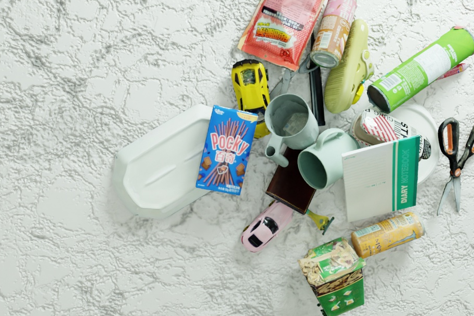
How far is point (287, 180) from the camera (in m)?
0.939
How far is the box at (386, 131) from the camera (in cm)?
93.6
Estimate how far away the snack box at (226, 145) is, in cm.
88.9
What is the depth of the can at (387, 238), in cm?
99.0
